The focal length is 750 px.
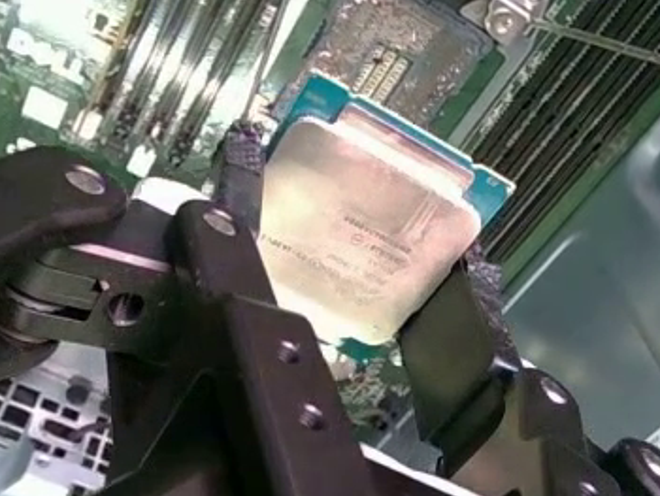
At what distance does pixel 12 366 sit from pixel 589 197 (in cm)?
23.2

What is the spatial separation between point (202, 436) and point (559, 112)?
211 millimetres

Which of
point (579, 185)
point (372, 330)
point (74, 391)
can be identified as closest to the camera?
point (372, 330)

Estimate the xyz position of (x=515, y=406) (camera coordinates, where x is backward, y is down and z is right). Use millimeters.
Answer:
(-116, 25, 29)

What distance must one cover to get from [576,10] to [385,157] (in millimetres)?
140

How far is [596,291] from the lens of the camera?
0.254 meters

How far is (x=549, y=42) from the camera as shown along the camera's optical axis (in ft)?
0.822

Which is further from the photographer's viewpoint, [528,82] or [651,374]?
[528,82]

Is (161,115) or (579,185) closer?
(161,115)

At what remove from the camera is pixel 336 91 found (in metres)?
0.138

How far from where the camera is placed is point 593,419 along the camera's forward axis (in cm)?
22.7

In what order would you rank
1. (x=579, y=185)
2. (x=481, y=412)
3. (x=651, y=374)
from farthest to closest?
(x=579, y=185), (x=651, y=374), (x=481, y=412)

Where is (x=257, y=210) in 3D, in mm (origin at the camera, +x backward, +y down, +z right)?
(-124, -6, -12)

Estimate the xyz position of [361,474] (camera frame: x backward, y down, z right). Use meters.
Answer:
(-0.073, 0.022, 0.003)

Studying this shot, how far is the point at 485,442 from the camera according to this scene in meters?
0.117

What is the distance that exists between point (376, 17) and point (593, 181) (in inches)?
3.94

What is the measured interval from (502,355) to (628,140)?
0.166 meters

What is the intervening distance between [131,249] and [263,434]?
4.1 centimetres

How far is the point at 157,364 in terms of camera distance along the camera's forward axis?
0.108 metres

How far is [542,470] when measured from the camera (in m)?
0.094

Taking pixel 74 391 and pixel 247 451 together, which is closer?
pixel 247 451

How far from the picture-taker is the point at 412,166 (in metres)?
0.141

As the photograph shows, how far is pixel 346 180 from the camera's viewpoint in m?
0.139
